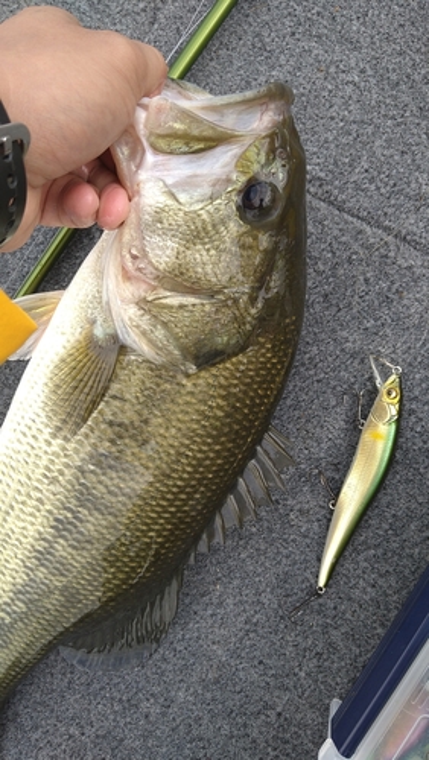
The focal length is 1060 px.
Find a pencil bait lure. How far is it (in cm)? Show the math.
Pixel: (361, 471)
Edge pixels: (294, 614), (397, 368)
Apparent size = √((397 - 294)² + (614 - 368)²) = 267 px
Real size ≈ 12.5 cm
Depth = focal length · real size / apparent size = 1060 · 12.5 / 267 = 49.6 cm
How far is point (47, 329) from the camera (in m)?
0.421
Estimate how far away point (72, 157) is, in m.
0.382
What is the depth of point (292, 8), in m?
0.514
